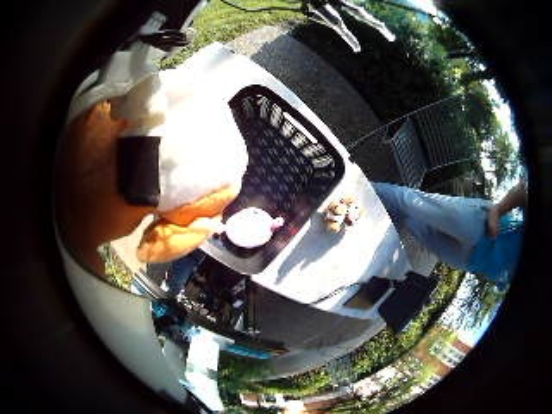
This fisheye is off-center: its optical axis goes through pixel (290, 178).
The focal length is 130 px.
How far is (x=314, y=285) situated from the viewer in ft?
1.585

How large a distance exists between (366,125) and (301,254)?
1.244 m

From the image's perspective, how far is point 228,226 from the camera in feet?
0.957

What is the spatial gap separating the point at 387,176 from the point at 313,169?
1.244 metres

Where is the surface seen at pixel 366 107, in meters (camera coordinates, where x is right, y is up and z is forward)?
(0.776, 0.817, 1.015)

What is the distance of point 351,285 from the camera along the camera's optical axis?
20.60 inches

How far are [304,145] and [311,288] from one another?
578 mm

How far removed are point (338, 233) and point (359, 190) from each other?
0.616 ft

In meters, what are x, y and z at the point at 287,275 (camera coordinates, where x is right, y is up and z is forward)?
(-0.003, -0.327, 0.449)

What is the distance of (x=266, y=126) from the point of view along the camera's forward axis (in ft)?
1.188

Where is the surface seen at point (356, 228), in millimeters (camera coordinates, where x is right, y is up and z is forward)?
(281, -157, 487)

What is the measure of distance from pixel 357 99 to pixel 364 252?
1.302 m

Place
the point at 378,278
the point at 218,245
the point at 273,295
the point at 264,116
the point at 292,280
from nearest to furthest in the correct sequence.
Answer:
the point at 218,245
the point at 264,116
the point at 292,280
the point at 378,278
the point at 273,295

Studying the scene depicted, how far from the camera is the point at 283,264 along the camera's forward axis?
43.9 cm

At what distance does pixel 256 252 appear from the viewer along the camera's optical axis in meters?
0.345

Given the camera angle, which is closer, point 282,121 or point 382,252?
point 282,121

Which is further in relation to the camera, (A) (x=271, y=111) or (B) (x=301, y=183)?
(B) (x=301, y=183)

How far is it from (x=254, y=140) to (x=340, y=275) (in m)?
0.648

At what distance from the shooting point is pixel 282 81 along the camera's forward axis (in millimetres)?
833

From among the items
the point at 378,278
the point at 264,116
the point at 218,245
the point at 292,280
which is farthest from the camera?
the point at 378,278

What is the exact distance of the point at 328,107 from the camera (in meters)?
0.931

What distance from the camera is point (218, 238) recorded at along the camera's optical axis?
12.01 inches

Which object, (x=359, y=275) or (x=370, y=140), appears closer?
(x=359, y=275)
